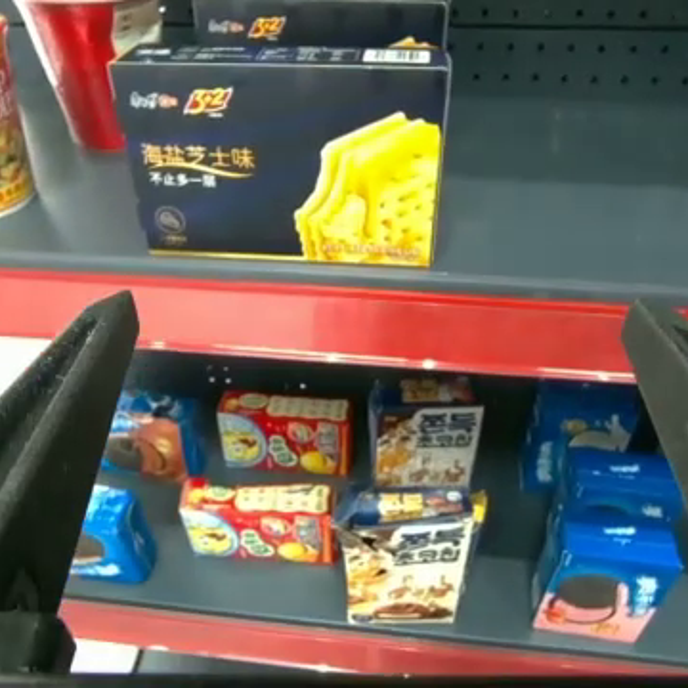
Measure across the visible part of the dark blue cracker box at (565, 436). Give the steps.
True size ≈ 10.4 cm
Opposite edges: (527, 434), (630, 441)
Apparent size = √((630 − 527)² + (441 − 434)²) = 103 px
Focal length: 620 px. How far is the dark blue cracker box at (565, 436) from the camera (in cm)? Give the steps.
Distance from the camera = focal length × true size / apparent size = 620 × 10.4 / 103 = 62.6 cm
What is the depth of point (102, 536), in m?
0.599
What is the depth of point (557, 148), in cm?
45.6
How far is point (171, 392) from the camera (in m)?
0.768
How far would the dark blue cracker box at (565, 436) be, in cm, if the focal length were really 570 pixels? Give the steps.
Distance from the camera = focal length × true size / apparent size = 570 × 10.4 / 103 = 57.6 cm
